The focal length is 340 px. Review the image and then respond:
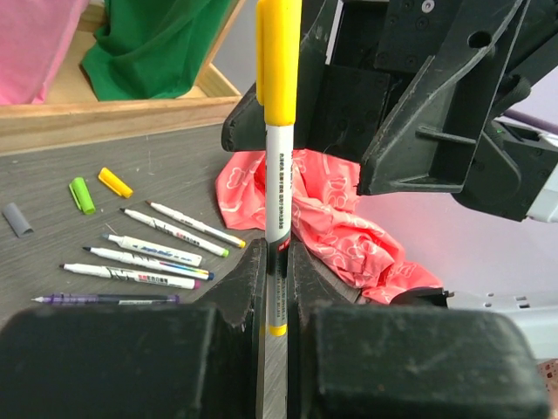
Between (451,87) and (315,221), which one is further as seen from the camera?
(315,221)

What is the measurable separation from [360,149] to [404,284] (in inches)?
18.38

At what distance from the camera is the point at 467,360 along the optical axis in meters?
0.031

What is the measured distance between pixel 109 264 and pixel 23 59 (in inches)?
7.96

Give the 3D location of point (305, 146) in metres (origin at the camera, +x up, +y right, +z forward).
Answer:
(0.039, 0.016, 0.206)

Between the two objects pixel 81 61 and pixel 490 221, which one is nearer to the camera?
pixel 81 61

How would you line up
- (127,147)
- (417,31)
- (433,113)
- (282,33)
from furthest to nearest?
(127,147), (417,31), (433,113), (282,33)

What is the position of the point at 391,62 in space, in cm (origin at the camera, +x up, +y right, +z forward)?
(7.6, 5.8, 17.5)

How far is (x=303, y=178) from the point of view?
0.538 metres

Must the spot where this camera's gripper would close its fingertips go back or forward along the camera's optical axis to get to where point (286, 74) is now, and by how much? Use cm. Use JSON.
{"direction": "back", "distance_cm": 4.3}

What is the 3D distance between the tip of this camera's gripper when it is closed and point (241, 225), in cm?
33.3

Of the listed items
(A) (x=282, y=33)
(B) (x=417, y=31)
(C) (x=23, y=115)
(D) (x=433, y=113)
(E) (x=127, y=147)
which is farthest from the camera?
(E) (x=127, y=147)

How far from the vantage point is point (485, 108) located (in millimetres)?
152

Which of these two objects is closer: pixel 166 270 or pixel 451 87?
pixel 451 87

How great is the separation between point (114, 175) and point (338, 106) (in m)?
0.296

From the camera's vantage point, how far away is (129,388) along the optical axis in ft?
0.096

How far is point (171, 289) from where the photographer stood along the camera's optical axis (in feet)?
1.148

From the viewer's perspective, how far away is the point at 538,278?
0.571 metres

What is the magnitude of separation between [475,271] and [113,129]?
2.061ft

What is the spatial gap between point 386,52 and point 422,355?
0.177 m

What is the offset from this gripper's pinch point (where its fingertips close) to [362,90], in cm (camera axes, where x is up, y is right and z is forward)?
(8.2, 4.7, 3.5)

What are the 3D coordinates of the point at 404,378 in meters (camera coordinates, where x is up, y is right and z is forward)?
(-0.015, 0.011, 0.030)

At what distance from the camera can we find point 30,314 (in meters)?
0.033

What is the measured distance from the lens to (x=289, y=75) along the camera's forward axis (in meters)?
0.108

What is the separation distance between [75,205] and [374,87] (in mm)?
312

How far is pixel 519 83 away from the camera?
0.217 meters

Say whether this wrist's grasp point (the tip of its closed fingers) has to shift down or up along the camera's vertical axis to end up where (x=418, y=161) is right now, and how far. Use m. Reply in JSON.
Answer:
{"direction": "up", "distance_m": 0.038}
